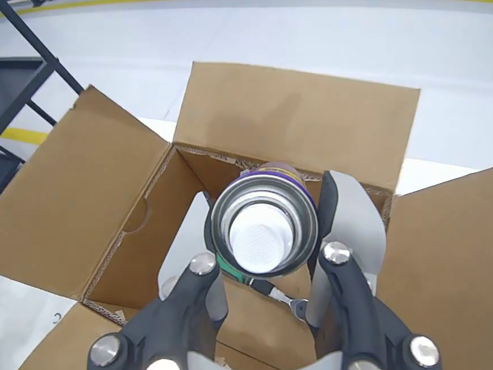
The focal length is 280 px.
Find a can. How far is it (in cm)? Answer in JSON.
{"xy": [264, 222], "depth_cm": 9.3}
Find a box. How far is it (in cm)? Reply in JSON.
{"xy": [84, 224], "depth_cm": 31.7}
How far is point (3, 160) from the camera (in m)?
1.495
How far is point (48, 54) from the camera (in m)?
0.673
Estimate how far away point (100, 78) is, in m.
1.859
